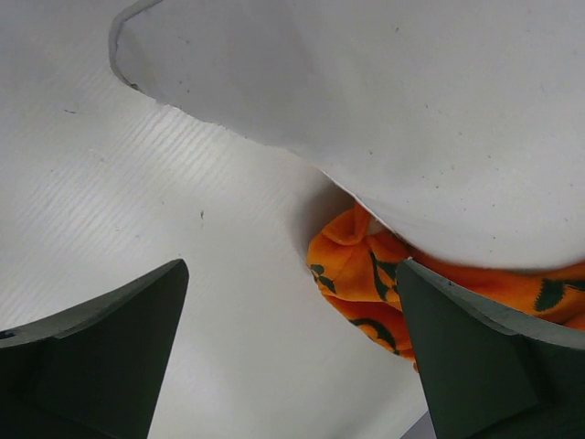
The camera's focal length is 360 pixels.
Operator: Give the depth of the orange fabric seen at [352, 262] relative to the camera. [meters]
Robot: The camera is 0.325 metres from the orange fabric.
Operator: Is the orange fabric positioned to the left or right of the gripper in this frame?
Robot: Right, that's it.
